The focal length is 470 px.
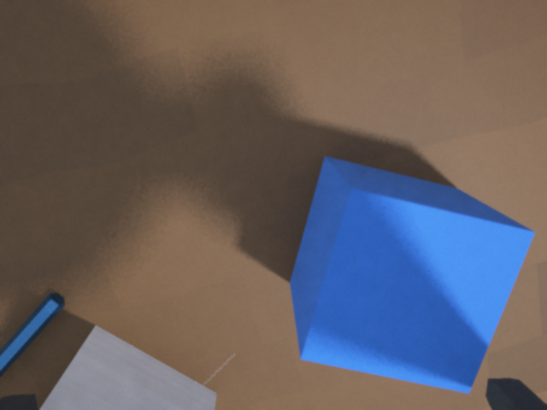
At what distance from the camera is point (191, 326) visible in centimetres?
13.8

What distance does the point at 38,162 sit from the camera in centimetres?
12.4

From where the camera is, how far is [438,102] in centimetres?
12.3

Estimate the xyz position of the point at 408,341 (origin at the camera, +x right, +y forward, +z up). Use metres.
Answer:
(0.028, 0.098, -0.028)

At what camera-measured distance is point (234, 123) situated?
123mm

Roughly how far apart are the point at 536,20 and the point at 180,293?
11.8 centimetres

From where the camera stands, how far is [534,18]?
0.118m

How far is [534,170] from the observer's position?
5.06 inches

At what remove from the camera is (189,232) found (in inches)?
5.14

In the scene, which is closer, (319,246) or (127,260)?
(319,246)

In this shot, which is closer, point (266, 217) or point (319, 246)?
point (319, 246)

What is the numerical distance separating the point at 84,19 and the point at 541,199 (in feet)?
0.424

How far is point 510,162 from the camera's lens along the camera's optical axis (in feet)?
0.419

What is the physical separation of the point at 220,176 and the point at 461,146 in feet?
0.214

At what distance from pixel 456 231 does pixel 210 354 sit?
8.3 centimetres

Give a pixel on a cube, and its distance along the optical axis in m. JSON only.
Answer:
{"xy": [402, 276], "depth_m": 0.094}

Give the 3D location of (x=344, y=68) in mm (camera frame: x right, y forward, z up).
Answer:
(18, 120, 35)
